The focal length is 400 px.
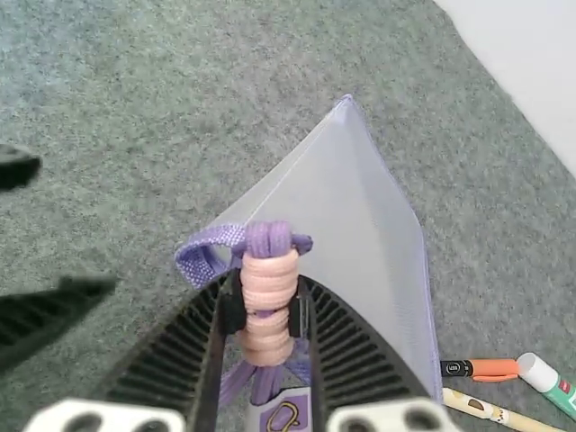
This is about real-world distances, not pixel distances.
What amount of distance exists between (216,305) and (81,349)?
0.18 metres

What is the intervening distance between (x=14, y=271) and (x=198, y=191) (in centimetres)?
12.3

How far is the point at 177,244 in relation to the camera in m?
0.28

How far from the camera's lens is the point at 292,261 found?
104mm

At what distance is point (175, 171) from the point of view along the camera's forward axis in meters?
0.30

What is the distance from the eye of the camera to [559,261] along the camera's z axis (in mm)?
357

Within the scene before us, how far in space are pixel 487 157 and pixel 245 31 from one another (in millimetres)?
248

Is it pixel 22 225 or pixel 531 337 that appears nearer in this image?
pixel 22 225

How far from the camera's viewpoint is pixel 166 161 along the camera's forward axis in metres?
0.30

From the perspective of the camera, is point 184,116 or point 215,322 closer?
point 215,322

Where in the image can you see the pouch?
[359, 234]

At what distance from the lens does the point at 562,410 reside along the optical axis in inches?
11.78

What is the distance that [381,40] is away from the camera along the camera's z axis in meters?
0.39

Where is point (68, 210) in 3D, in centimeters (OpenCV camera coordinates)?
(-15.0, -0.4, 26.9)

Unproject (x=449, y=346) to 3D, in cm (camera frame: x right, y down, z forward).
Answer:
(11.4, 9.7, 30.3)

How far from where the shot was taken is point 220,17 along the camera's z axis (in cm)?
35.7

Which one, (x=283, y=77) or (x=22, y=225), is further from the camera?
(x=283, y=77)

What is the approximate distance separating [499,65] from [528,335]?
0.863 ft
